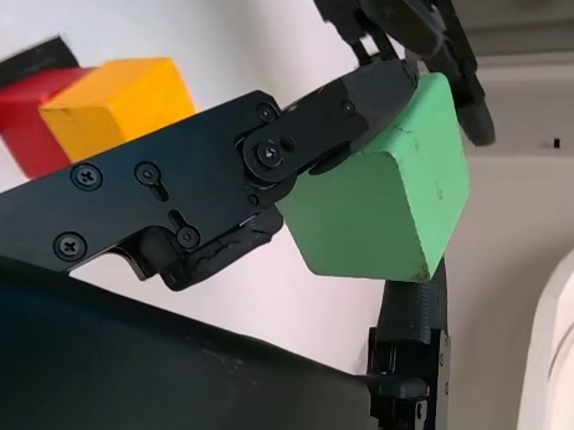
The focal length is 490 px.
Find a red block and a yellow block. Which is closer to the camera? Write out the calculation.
Red block: pixel (10, 107), depth ≈ 24.0 cm
Yellow block: pixel (128, 98), depth ≈ 21.5 cm
Compare the depths: 21.5 < 24.0
Closer: yellow block
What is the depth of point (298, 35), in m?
0.520
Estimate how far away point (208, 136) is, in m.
0.083
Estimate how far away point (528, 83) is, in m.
1.719
